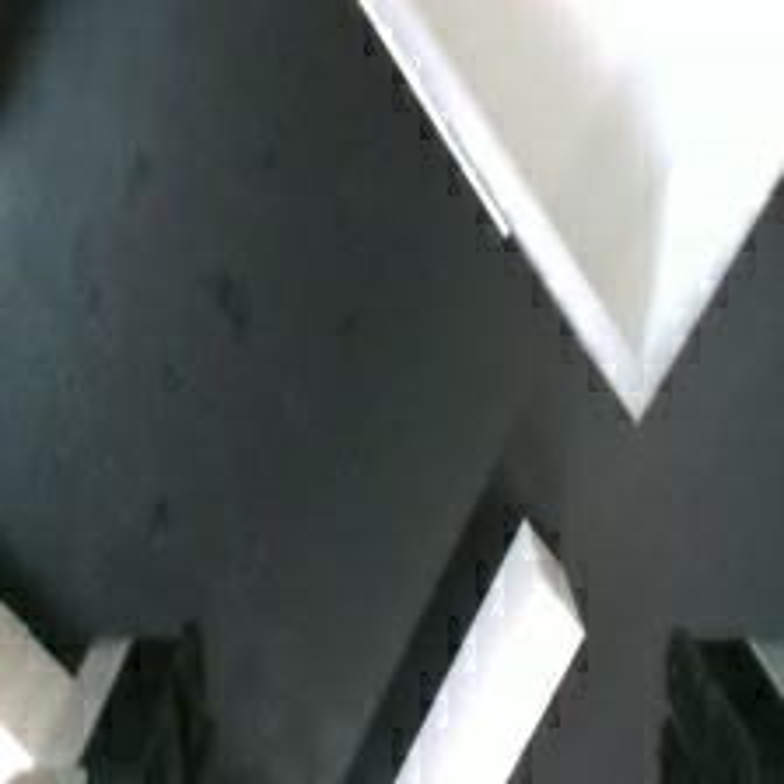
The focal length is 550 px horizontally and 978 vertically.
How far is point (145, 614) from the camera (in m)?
0.238
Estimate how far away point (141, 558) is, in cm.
23.4
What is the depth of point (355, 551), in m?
0.234
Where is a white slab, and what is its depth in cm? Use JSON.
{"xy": [526, 631], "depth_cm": 20.8}
